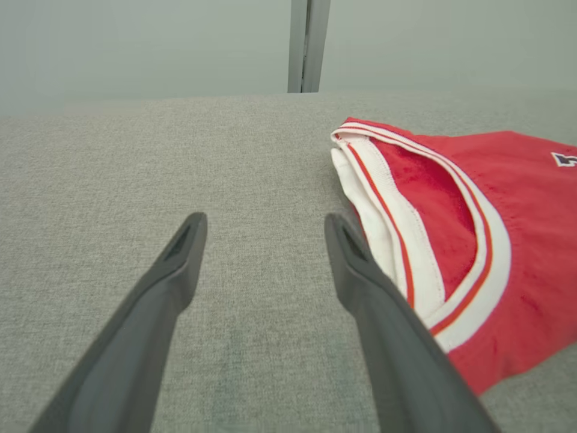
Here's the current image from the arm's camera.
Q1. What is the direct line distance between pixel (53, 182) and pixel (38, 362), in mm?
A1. Approx. 150 millimeters.

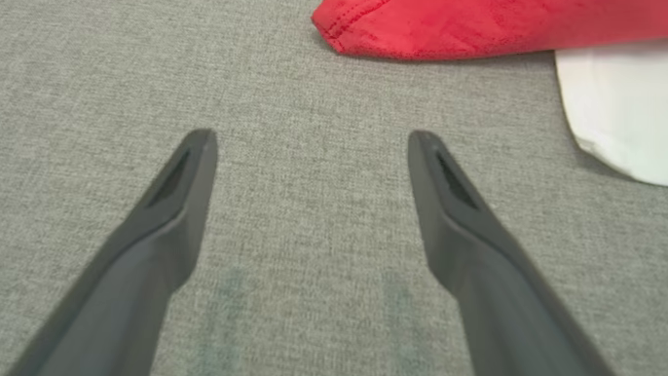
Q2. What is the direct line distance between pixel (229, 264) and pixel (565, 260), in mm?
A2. Approx. 104 millimeters.

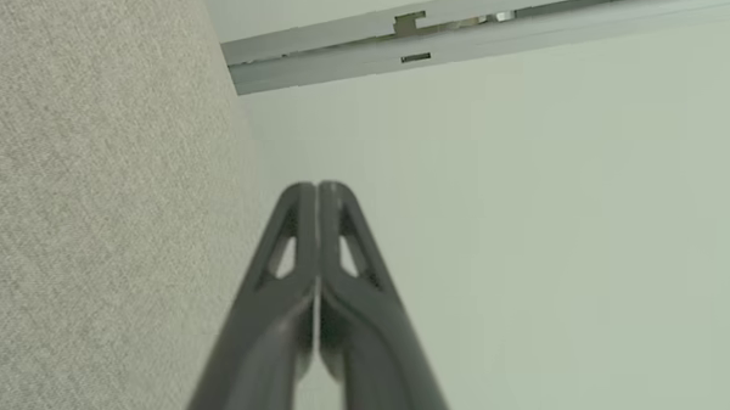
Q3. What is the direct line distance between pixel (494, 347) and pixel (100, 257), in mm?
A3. Approx. 865 millimeters.

